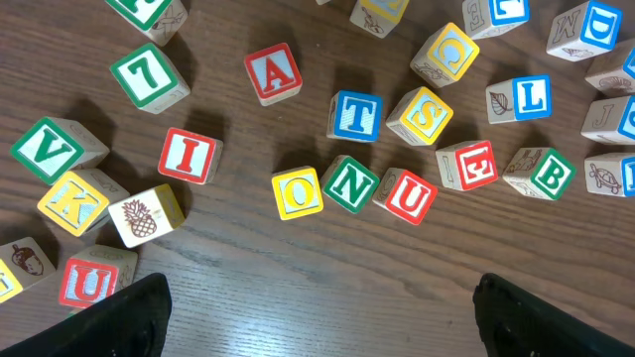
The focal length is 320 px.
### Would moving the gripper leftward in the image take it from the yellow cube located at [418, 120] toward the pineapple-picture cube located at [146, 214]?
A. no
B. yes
B. yes

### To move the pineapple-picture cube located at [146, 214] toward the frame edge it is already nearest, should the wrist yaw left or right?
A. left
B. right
B. right

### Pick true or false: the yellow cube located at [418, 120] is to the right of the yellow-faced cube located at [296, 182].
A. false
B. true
B. true

